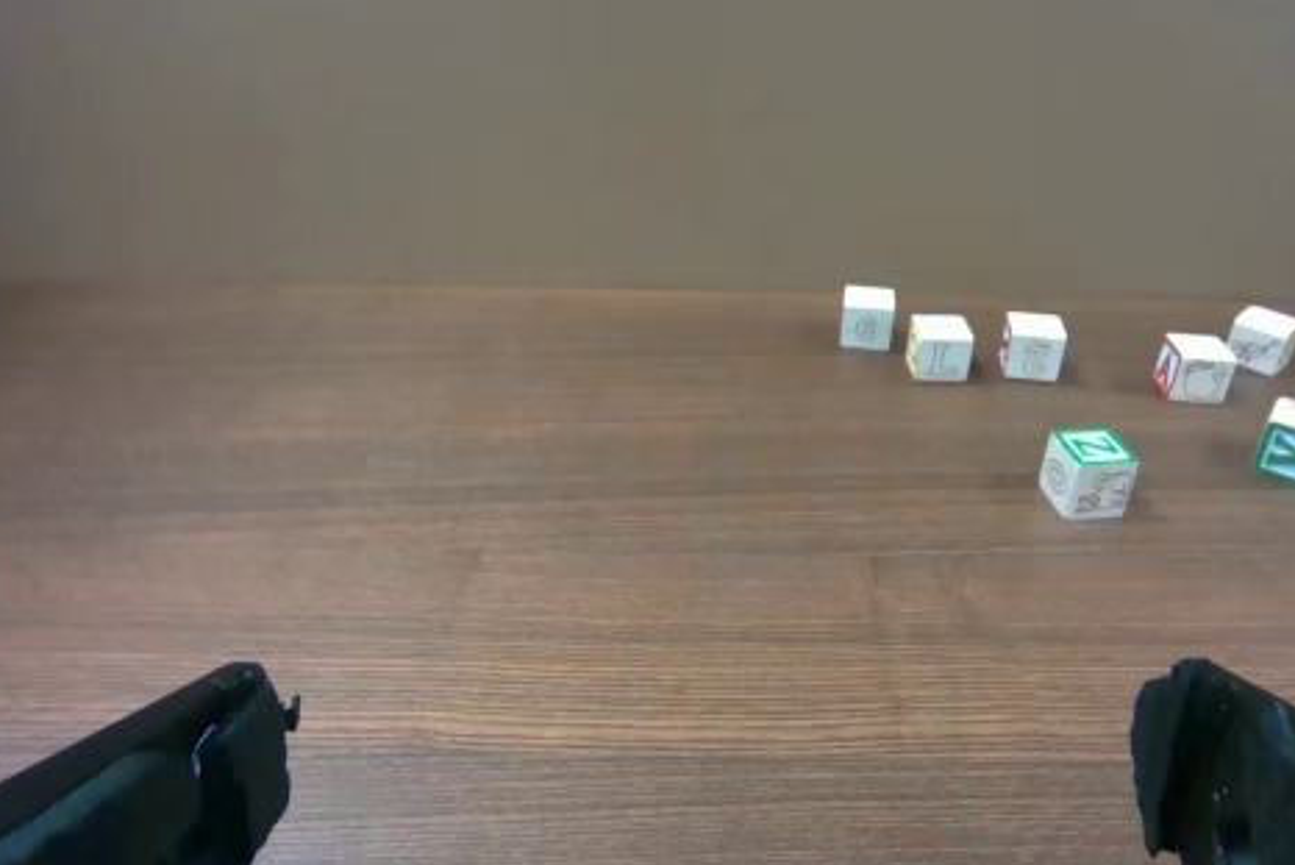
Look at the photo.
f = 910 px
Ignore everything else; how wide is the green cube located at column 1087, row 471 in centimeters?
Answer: approximately 4.2 cm
